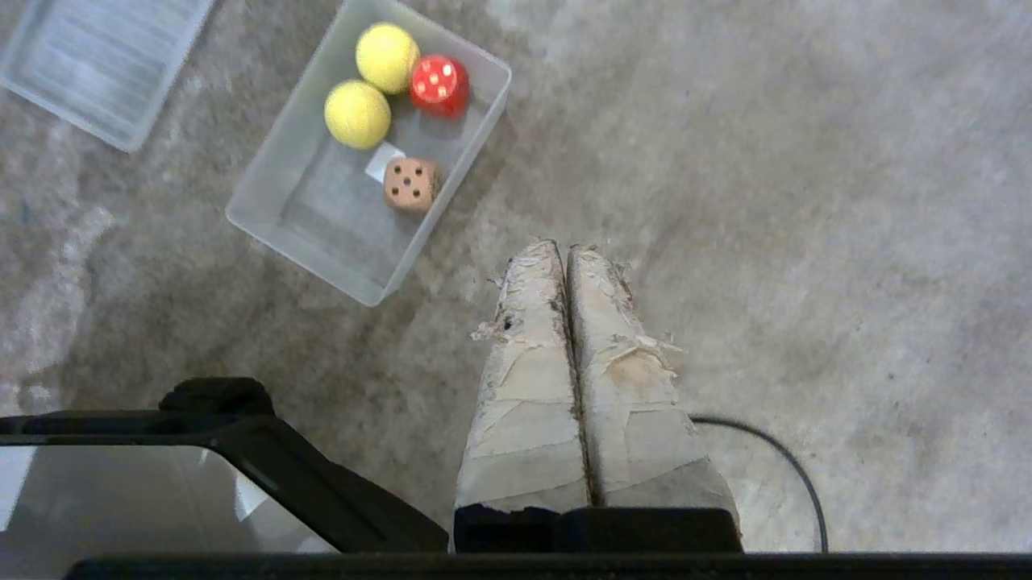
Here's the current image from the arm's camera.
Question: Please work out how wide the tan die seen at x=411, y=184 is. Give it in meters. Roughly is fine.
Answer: 0.06

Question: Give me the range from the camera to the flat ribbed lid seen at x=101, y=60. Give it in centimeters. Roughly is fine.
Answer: 59

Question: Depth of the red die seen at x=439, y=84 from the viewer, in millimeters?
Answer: 517

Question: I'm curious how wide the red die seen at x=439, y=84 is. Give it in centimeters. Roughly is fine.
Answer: 6

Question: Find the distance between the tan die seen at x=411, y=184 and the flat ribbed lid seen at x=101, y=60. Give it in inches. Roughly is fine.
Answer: 16

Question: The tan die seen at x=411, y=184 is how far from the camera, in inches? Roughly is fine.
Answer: 21

